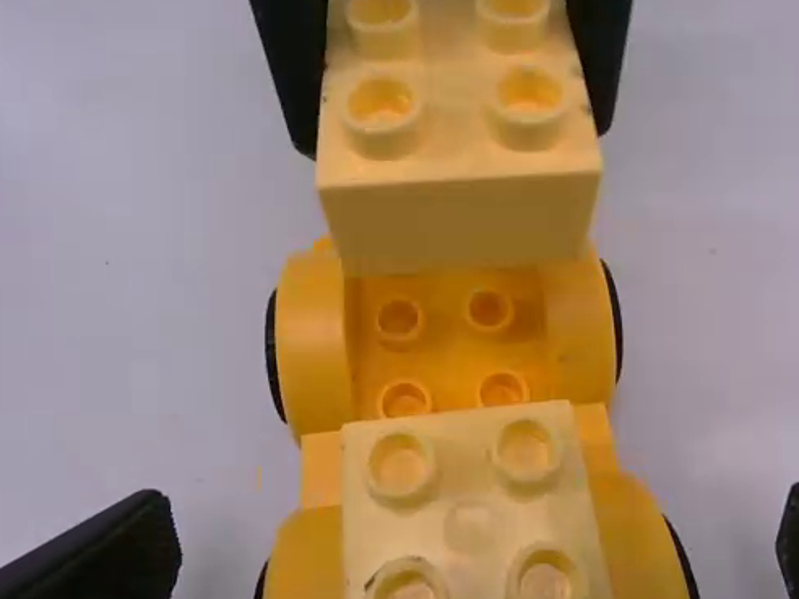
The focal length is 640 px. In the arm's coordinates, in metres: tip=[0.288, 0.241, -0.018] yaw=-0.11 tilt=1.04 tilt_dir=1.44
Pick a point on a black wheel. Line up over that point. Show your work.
Black wheel: pixel (684, 560)
Going straight down, the gripper lands at: (475, 524)
Error right in the image ≈ 0.030 m
Error up in the image ≈ -0.006 m
Image right, in the arm's axes = (cos(yaw), sin(yaw)) = (cos(-0.11), sin(-0.11)) = (0.994, -0.110)
Image up, in the arm's axes = (-sin(yaw), cos(yaw)) = (0.110, 0.994)
Move = error right × image right + error up × image up = 0.030 × (0.994, -0.110) + (-0.006) × (0.110, 0.994) = (0.029, -0.009) m
Goal = tip + move = (0.288, 0.241) + (0.029, -0.009) = (0.317, 0.232) m
Distance to move = √(0.029² + (-0.009)²) = 0.030 m
Already lined up (within 0.02 m)? 0.030 ≥ 0.02, so no
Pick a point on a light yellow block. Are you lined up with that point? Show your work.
Light yellow block: pixel (460, 161)
Going straight down, the gripper lands at: (475, 524)
Error right in the image ≈ -0.002 m
Error up in the image ≈ 0.027 m
Image right, in the arm's axes = (cos(yaw), sin(yaw)) = (cos(-0.11), sin(-0.11)) = (0.994, -0.110)
Image up, in the arm's axes = (-sin(yaw), cos(yaw)) = (0.110, 0.994)
Move = error right × image right + error up × image up = -0.002 × (0.994, -0.110) + 0.027 × (0.110, 0.994) = (0.001, 0.027) m
Goal = tip + move = (0.288, 0.241) + (0.001, 0.027) = (0.289, 0.268) m
Distance to move = √(0.001² + 0.027²) = 0.027 m
Lined up (within 0.02 m)? 0.027 ≥ 0.02, so no
